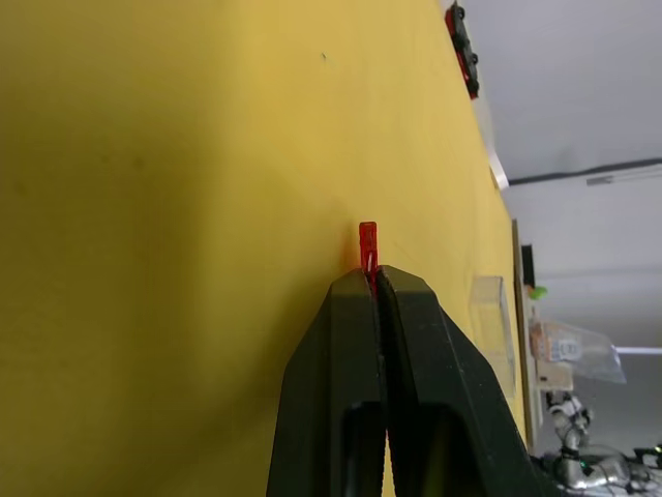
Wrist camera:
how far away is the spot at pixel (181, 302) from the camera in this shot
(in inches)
2.6in

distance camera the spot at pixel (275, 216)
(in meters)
0.088m

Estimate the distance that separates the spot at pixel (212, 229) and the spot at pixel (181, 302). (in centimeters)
1.4cm

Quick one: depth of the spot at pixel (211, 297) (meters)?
0.071m

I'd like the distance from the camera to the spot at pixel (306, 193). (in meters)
0.100m

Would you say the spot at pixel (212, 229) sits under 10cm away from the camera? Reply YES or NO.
YES

